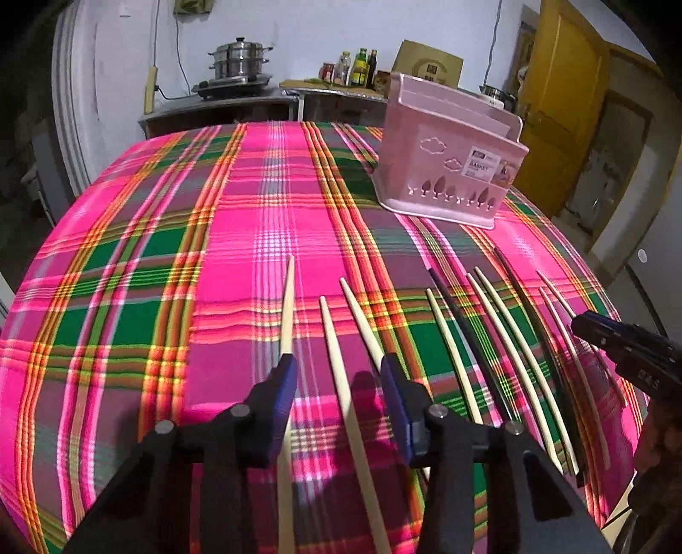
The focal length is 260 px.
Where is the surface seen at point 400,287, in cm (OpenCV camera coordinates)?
(4.4, -0.4, 18.2)

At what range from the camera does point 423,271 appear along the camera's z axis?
198 mm

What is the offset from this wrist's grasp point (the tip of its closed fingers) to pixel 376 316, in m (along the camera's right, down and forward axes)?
(0.025, -0.020, 0.035)

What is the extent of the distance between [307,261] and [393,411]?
0.126 meters

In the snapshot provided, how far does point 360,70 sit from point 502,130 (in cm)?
131.3

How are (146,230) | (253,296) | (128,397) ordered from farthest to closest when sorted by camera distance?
(146,230), (253,296), (128,397)

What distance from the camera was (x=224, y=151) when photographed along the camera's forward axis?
32.4cm

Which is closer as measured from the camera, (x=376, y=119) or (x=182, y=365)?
(x=182, y=365)

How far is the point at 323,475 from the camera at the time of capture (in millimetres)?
101

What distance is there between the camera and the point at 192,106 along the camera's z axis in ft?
2.494

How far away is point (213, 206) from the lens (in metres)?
0.223

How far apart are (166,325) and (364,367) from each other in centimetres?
12.4

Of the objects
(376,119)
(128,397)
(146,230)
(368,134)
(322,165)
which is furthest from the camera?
(376,119)

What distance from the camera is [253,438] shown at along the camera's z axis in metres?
0.068

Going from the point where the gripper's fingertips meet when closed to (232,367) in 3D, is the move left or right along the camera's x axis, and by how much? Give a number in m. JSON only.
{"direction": "left", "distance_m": 0.057}

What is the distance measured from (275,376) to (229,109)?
1.286m

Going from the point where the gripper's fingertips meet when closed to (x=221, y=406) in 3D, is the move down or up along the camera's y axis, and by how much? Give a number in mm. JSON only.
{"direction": "down", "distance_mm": 23}

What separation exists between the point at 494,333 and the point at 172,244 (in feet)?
0.854

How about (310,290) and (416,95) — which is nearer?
(310,290)

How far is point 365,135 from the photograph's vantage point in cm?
44.3

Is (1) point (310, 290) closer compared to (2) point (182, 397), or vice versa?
(2) point (182, 397)

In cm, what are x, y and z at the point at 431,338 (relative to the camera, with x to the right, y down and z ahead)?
(5.9, 2.9, 15.8)

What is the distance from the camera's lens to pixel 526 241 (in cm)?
26.4

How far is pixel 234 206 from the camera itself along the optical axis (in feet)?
0.741

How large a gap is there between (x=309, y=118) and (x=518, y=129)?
1271 millimetres

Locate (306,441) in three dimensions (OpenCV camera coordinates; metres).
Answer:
(-0.015, 0.071, 0.111)

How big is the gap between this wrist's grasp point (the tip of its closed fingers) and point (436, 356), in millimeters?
64
